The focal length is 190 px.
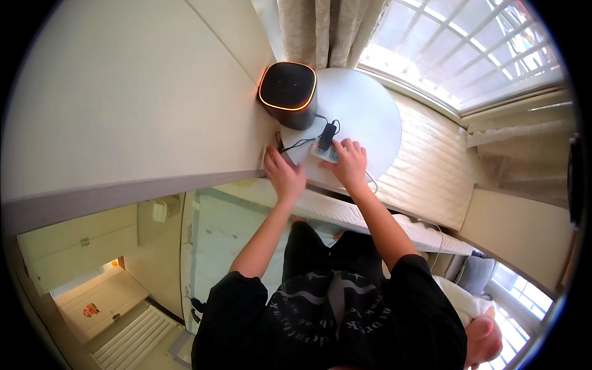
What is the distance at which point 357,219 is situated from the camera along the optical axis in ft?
1.993

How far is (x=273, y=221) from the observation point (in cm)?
47.0

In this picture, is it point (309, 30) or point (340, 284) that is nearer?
point (340, 284)

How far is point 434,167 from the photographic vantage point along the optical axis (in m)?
0.789

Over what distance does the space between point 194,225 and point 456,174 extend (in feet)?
6.311

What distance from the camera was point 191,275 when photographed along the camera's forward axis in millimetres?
1472

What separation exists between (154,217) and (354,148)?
2.081m

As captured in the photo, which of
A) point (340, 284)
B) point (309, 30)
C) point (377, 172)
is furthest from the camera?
point (377, 172)

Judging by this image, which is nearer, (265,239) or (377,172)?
(265,239)

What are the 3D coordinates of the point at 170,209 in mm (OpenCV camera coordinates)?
(-1287, 310, 1730)

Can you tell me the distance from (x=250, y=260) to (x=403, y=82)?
93.3 cm

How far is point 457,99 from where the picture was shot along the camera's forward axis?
28.44 inches

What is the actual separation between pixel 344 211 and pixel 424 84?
2.936 feet

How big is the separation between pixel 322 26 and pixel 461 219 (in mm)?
1199

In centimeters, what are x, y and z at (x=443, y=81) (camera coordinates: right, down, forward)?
(86.3, -56.1, 70.2)

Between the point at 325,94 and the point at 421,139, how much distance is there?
613mm

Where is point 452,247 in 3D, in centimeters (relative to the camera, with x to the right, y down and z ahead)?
(82.6, 34.0, 66.6)

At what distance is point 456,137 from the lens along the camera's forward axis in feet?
2.413

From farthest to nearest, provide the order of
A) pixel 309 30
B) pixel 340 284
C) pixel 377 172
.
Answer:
pixel 377 172
pixel 309 30
pixel 340 284

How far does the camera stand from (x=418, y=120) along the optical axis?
76.9 cm

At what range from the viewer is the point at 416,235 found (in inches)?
23.92

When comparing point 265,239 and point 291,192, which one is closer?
point 265,239

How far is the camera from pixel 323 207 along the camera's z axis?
23.55 inches
